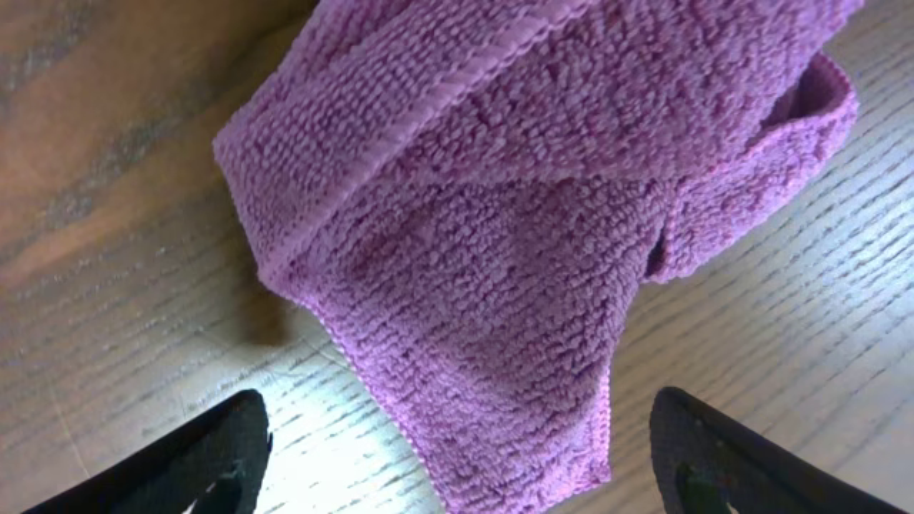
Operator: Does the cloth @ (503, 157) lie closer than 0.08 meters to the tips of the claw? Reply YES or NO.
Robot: YES
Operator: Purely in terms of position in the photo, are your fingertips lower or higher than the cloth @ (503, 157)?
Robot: lower
